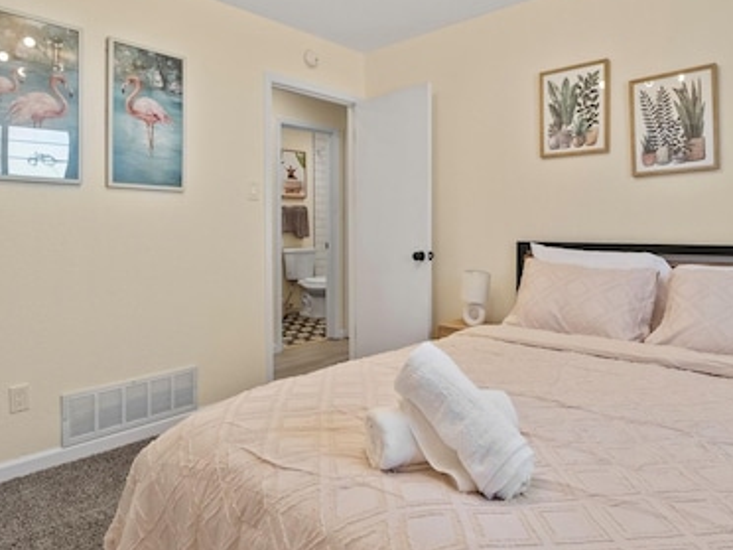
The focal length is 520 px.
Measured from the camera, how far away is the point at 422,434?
114cm

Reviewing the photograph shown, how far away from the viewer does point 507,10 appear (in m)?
3.04

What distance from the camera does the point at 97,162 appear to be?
2687 millimetres

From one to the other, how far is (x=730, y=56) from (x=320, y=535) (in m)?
2.64

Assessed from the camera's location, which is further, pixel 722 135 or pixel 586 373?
pixel 722 135

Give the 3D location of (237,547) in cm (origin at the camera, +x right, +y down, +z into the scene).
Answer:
(-25, 55, 113)

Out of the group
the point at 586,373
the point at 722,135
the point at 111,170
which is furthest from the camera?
the point at 111,170

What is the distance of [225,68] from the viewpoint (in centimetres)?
313

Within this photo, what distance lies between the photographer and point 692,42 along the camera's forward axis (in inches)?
91.6

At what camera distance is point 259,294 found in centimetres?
340

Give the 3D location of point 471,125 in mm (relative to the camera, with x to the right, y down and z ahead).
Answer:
(708, -991, 3281)

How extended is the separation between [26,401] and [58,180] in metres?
1.03

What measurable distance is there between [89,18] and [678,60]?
2.95 metres

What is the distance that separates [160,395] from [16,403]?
0.65 meters

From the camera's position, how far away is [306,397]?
1.61 m

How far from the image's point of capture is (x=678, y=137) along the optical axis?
7.86ft

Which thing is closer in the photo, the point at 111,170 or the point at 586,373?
the point at 586,373

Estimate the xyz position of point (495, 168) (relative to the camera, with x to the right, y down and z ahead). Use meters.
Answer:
(0.83, -0.68, 3.18)

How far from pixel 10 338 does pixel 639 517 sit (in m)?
2.62

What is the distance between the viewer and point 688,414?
138cm

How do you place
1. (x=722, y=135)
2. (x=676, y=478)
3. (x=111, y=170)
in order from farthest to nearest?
(x=111, y=170) → (x=722, y=135) → (x=676, y=478)

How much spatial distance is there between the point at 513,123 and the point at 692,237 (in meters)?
1.23

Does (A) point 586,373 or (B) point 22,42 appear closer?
(A) point 586,373
